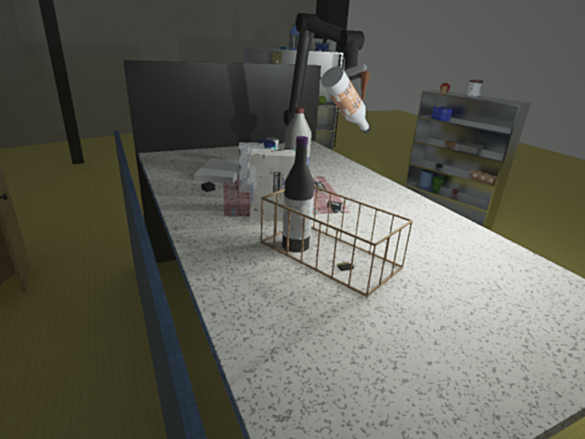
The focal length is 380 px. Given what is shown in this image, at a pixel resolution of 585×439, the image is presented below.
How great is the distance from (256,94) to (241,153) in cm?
68.5

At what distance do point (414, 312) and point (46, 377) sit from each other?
129.6cm

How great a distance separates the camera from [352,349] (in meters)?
0.704

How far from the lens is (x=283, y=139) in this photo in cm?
205.0

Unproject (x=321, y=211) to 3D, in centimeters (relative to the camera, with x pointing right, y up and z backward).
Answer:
(9.8, 2.8, -126.8)

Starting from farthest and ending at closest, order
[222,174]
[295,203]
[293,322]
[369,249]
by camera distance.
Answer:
[222,174] → [369,249] → [295,203] → [293,322]

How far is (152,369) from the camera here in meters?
1.390

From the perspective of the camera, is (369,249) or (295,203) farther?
(369,249)

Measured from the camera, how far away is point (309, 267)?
0.944 m

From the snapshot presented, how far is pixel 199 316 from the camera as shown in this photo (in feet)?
2.586

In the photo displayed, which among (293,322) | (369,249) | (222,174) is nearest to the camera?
(293,322)

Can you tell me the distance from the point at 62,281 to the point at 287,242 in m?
1.424

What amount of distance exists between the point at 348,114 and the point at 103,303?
4.409 ft

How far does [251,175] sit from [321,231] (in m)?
0.265

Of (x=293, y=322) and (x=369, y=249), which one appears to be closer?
(x=293, y=322)

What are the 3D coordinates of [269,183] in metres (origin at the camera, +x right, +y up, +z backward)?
(-0.068, 0.108, -1.125)

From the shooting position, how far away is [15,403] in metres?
1.240

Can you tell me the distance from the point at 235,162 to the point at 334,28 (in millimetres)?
650

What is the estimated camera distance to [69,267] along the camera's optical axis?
6.386 ft

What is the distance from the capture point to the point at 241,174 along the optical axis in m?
1.356

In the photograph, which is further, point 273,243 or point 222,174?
point 222,174

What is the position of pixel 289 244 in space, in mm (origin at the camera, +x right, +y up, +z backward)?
(-9, -67, -1009)

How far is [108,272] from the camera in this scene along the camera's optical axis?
1927mm
